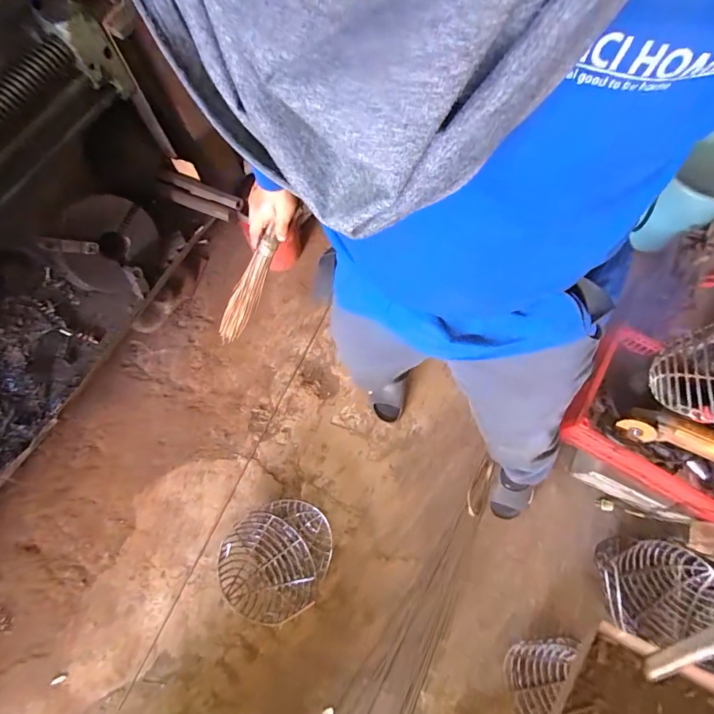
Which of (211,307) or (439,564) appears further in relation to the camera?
(211,307)

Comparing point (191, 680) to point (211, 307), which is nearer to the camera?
point (191, 680)

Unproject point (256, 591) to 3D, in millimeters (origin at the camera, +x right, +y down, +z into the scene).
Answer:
(-271, 634, 1097)

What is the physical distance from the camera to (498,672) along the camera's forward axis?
105.1 cm

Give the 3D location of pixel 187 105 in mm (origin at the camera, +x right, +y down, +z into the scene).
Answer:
(-425, -633, 1022)

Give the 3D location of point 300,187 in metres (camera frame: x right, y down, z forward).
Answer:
(-0.028, -0.083, 0.199)

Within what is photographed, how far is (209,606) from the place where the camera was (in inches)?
43.27

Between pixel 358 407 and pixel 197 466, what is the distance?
513mm

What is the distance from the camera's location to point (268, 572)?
44.03 inches

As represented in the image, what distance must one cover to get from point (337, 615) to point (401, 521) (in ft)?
0.983

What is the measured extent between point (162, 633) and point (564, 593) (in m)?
1.081

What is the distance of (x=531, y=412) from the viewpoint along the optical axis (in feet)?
2.001

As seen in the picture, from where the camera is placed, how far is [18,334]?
42.32 inches

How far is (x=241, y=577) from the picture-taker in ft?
3.603

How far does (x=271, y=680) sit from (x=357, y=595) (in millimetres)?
299

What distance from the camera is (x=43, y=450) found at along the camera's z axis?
115.0 centimetres

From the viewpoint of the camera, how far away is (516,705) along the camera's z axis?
1023mm

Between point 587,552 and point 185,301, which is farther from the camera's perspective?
point 185,301

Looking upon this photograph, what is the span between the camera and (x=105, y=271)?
3.380 feet

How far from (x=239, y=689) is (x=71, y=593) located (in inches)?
20.10

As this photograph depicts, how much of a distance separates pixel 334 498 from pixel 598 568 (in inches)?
29.18
